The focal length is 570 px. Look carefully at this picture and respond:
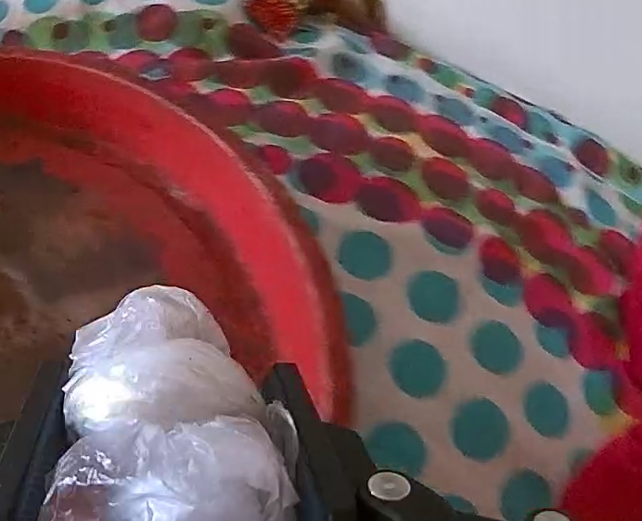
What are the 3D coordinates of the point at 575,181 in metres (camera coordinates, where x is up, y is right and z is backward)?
(0.043, 0.152, -0.311)

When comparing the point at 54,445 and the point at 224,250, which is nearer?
the point at 54,445

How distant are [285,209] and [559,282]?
0.146 metres

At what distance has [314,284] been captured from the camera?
0.183 metres

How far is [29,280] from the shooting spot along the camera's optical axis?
0.663 ft

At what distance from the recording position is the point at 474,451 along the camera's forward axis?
0.201 metres

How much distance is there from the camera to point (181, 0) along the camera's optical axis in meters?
0.309

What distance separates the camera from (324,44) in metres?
0.337

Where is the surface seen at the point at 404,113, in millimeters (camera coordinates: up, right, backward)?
(81, 49, -315)

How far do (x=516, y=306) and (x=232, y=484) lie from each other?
0.194m

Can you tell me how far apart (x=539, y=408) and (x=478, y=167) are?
13.5 cm

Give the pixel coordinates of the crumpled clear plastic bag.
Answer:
(170, 438)

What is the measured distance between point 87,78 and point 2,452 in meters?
0.201

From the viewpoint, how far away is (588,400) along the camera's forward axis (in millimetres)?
225

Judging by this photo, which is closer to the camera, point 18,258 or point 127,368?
point 127,368

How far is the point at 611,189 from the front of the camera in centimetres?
31.6

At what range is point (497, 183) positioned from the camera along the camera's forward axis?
0.966 feet

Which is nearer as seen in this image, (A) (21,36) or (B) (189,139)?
(B) (189,139)
